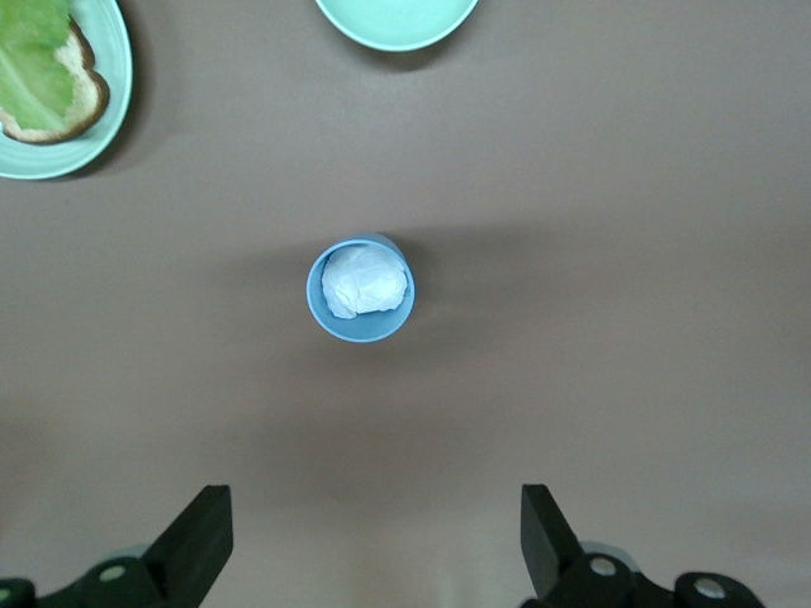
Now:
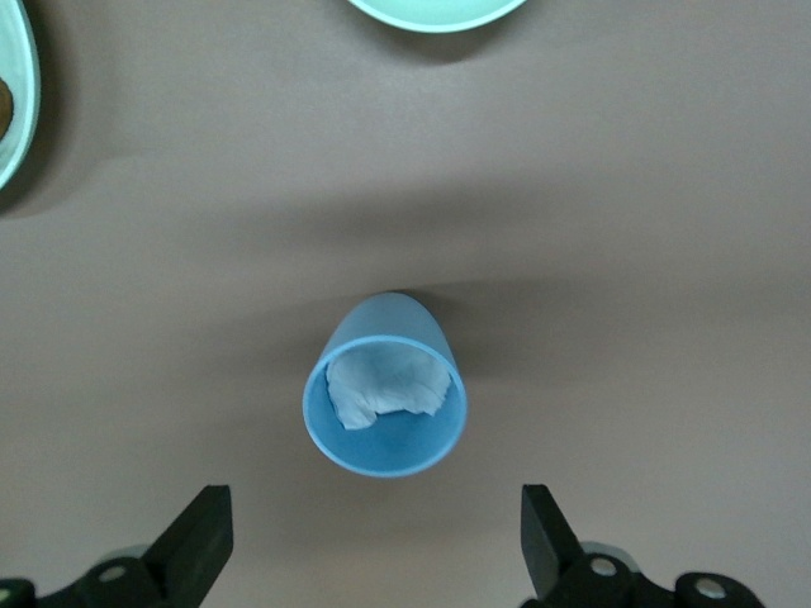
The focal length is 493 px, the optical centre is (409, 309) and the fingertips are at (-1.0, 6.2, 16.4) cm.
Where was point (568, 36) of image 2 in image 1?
[489, 53]
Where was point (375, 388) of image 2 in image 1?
[356, 293]
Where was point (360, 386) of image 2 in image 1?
[344, 291]
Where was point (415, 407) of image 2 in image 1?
[383, 307]
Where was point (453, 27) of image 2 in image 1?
[410, 46]
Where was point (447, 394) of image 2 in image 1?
[405, 294]
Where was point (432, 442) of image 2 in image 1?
[394, 323]
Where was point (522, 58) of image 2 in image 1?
[458, 68]
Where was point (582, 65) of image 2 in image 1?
[500, 73]
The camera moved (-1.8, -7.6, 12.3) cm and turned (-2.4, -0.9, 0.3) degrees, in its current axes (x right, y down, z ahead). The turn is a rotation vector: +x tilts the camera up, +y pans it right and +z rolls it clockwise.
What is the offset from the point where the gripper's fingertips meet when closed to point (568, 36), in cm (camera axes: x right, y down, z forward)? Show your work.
Match in image 1: (489, 53)
Lens distortion: small
Without the rotation = (489, 53) rotated by (2.4, 0.9, -0.3) degrees = (497, 25)
Disparity in x = 497 - 568 = -71 px
Pixels from centre = 497 - 409 = 88 px
Depth = (focal length · move right - pixels from centre · move ahead) / disparity = (493 · (-1.8) - 88 · 12.3) / (-71) = (-887.4 - 1082.4) / (-71) = -1969.8 / (-71) = 27.7 cm
Right of the camera ≈ 9.0 cm
Down from the camera ≈ -15.6 cm
Offset = (right, down, depth) - fingertips = (9.0, -15.6, 27.7) - (-1.0, 6.2, 16.4) = (10.0, -21.8, 11.3) cm
Would closing now pinch that exact spot? no
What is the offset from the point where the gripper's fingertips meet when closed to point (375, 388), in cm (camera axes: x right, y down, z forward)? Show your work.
Match in image 1: (356, 293)
Lens distortion: small
Without the rotation = (356, 293) rotated by (2.4, 0.9, -0.3) degrees = (364, 273)
Disparity in y = 273 - 388 = -115 px
Pixels from centre = 273 - 309 = -36 px
Depth = (focal length · move down - pixels from centre · move ahead) / disparity = (493 · (-7.6) - (-36) · 12.3) / (-115) = (-3746.8 - (-442.8)) / (-115) = -3304 / (-115) = 28.7 cm
Right of the camera = (x - centre x) · depth / focal length = (375 - 409) · 28.7 / 493 = -2.0 cm
Down from the camera = (y - centre y) · depth / focal length = (388 - 309) · 28.7 / 493 = 4.6 cm
Offset = (right, down, depth) - fingertips = (-2.0, 4.6, 28.7) - (-1.0, 6.2, 16.4) = (-1.0, -1.6, 12.3) cm
Would closing now pinch that exact spot? no
